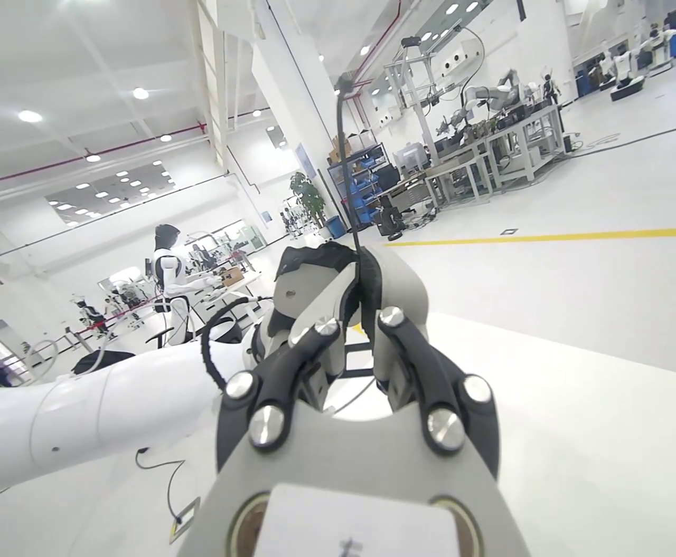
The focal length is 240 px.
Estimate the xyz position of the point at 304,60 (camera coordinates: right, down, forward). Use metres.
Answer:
(-0.837, -3.146, 3.693)

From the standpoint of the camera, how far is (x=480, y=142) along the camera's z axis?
3269 mm

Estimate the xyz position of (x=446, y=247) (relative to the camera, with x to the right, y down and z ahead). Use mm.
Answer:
(992, -151, 2658)

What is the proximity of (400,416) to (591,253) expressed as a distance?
6.931ft

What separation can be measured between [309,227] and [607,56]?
640.7 cm

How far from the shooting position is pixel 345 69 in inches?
215.50

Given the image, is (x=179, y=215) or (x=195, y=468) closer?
(x=195, y=468)

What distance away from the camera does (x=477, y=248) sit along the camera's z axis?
228.2cm

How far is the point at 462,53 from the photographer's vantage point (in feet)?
14.607

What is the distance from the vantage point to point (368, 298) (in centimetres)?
11.1

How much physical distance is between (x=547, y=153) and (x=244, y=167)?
6.068 metres

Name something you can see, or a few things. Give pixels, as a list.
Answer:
- thin black plastic zip tie (345,168)

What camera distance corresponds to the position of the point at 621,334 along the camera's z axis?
103.1cm

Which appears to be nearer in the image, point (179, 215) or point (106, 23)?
point (106, 23)

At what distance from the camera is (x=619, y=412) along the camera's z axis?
0.267m

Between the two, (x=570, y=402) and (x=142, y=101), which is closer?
(x=570, y=402)

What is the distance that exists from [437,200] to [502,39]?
11.638 ft

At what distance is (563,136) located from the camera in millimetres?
3400
